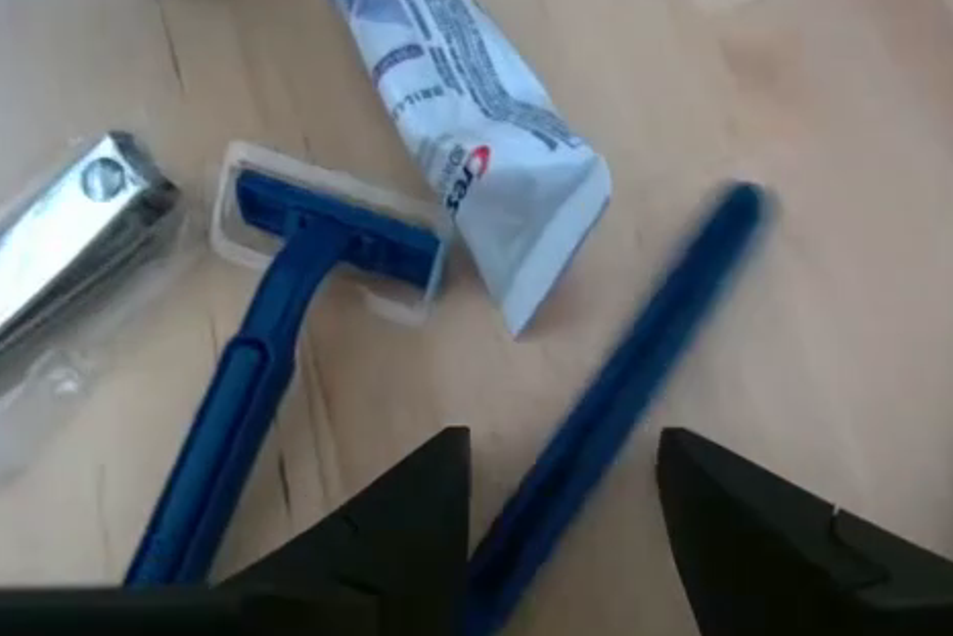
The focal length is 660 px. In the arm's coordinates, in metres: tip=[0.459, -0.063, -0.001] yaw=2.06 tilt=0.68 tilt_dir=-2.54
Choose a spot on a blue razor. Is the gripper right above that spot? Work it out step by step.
Blue razor: pixel (268, 352)
Where the gripper would land: (569, 465)
Offset right in the image ≈ -0.047 m
Offset up in the image ≈ 0.016 m
Image right, in the arm's axes = (cos(yaw), sin(yaw)) = (cos(2.06), sin(2.06)) = (-0.470, 0.883)
Image up, in the arm's axes = (-sin(yaw), cos(yaw)) = (-0.883, -0.470)
Move = offset right * image right + offset up * image up = -0.047 * (-0.470, 0.883) + 0.016 * (-0.883, -0.470) = (0.008, -0.049) m
Goal = tip + move = (0.459, -0.063) + (0.008, -0.049) = (0.467, -0.112) m
Length of the move = sqrt(0.008^2 + (-0.049)^2) = 0.050 m
Lined up (within 0.02 m)? 0.050 >= 0.02, so no
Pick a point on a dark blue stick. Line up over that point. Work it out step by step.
Dark blue stick: pixel (637, 362)
Where the gripper would land: (569, 465)
Offset right in the image ≈ 0.012 m
Offset up in the image ≈ 0.018 m
Image right, in the arm's axes = (cos(yaw), sin(yaw)) = (cos(2.06), sin(2.06)) = (-0.470, 0.883)
Image up, in the arm's axes = (-sin(yaw), cos(yaw)) = (-0.883, -0.470)
Move = offset right * image right + offset up * image up = 0.012 * (-0.470, 0.883) + 0.018 * (-0.883, -0.470) = (-0.022, 0.002) m
Goal = tip + move = (0.459, -0.063) + (-0.022, 0.002) = (0.437, -0.061) m
Length of the move = sqrt((-0.022)^2 + 0.002^2) = 0.022 m
Lined up already (within 0.02 m)? 0.022 >= 0.02, so no
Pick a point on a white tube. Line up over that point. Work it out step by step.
White tube: pixel (461, 115)
Where the gripper would land: (569, 465)
Offset right in the image ≈ -0.015 m
Offset up in the image ≈ 0.052 m
Image right, in the arm's axes = (cos(yaw), sin(yaw)) = (cos(2.06), sin(2.06)) = (-0.470, 0.883)
Image up, in the arm's axes = (-sin(yaw), cos(yaw)) = (-0.883, -0.470)
Move = offset right * image right + offset up * image up = -0.015 * (-0.470, 0.883) + 0.052 * (-0.883, -0.470) = (-0.039, -0.038) m
Goal = tip + move = (0.459, -0.063) + (-0.039, -0.038) = (0.420, -0.101) m
Length of the move = sqrt((-0.039)^2 + (-0.038)^2) = 0.054 m
Lined up already (within 0.02 m)? 0.054 >= 0.02, so no
